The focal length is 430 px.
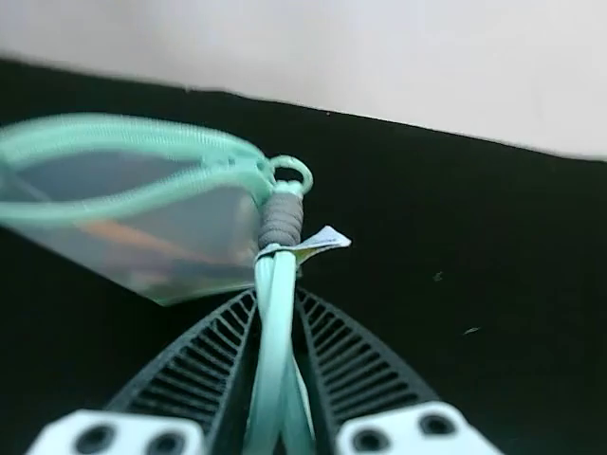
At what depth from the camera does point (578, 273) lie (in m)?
0.354

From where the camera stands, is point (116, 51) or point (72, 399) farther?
point (116, 51)

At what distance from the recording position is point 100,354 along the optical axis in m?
0.371

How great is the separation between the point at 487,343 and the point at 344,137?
0.845ft

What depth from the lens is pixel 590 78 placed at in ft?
1.351

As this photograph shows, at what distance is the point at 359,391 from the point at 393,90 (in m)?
0.436

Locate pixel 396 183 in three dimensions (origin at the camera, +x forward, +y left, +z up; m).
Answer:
(0.434, -0.097, 0.036)

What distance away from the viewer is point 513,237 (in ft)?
1.250

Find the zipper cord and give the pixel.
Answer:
[277, 371]

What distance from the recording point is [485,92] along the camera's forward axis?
446 mm

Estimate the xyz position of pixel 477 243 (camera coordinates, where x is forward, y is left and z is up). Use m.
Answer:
(0.382, -0.156, -0.021)

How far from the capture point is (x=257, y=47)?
0.492 m

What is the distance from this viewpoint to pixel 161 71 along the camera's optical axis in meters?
0.564

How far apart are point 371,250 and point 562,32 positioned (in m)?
0.257

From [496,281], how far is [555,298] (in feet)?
0.145

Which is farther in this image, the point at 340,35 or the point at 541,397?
the point at 340,35

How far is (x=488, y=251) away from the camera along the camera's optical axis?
0.376 meters

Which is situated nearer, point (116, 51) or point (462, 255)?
point (462, 255)
